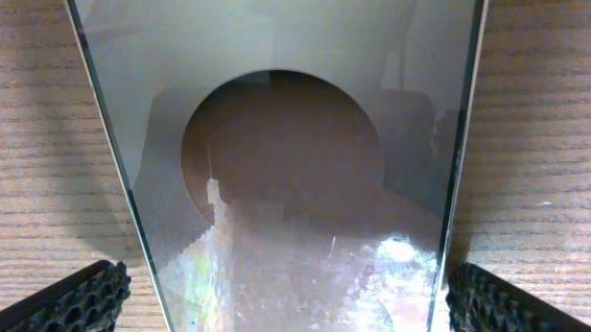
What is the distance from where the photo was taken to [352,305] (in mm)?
104

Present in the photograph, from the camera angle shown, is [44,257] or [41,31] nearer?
[41,31]

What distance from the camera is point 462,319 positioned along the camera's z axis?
83 mm

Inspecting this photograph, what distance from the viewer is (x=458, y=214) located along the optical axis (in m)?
0.09

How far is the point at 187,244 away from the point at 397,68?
72 mm

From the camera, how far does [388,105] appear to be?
77 millimetres

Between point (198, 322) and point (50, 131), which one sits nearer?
point (50, 131)

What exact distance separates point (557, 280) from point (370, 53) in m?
0.09

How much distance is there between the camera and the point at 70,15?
7.1cm

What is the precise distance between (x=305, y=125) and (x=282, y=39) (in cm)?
2.0

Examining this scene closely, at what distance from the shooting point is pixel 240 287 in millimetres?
102

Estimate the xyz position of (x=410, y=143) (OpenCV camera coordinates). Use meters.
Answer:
(0.027, -0.005, 0.081)

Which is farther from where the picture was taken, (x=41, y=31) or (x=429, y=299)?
(x=429, y=299)

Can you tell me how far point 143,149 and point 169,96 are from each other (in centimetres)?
1.6

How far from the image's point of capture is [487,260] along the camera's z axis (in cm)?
9.5

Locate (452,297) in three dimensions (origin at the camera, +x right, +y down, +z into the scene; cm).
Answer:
(4.0, 3.3, 8.7)

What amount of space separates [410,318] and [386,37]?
8.4 centimetres

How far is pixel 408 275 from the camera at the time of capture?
9.8cm

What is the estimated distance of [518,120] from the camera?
78 mm

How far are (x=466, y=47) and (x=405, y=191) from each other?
0.04m

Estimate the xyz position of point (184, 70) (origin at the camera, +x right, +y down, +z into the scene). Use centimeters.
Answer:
(-2.5, -2.1, 7.5)
